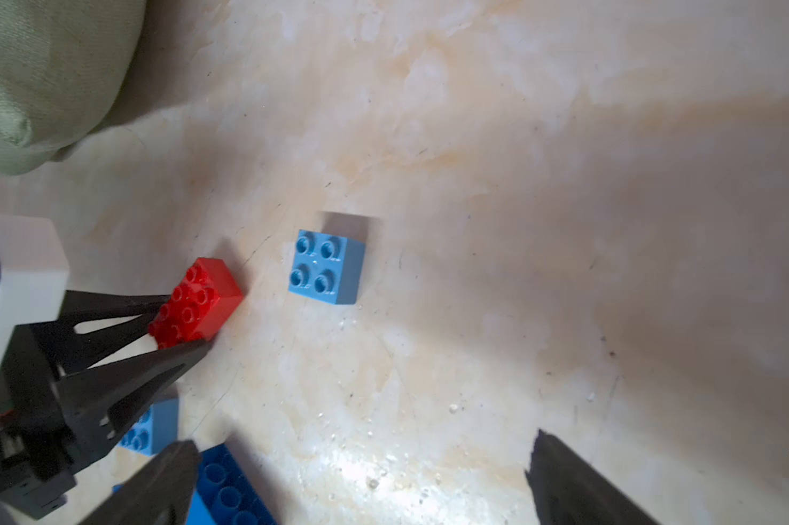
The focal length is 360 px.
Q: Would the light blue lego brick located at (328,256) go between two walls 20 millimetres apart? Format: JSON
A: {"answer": false}
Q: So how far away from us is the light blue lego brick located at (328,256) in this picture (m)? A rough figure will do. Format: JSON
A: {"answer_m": 0.18}
